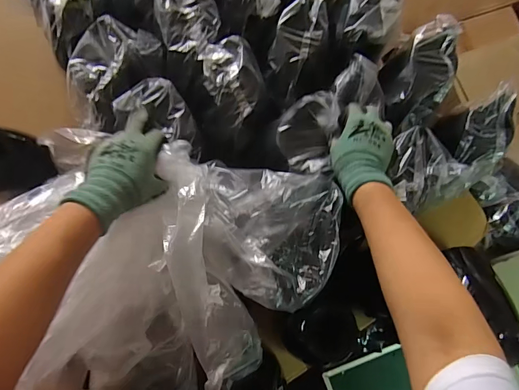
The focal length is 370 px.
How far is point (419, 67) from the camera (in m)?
0.58
